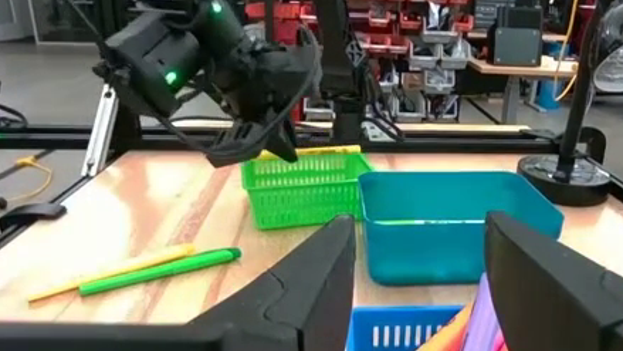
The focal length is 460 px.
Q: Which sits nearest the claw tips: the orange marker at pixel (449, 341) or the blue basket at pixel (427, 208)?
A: the orange marker
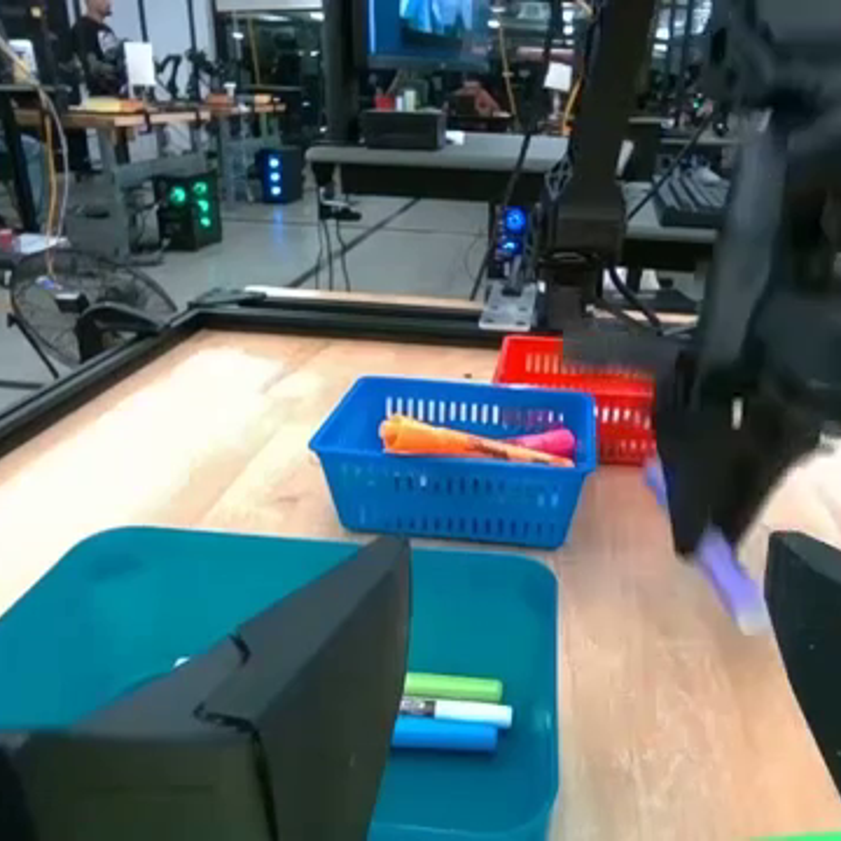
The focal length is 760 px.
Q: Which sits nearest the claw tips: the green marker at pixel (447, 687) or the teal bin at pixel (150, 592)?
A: the green marker
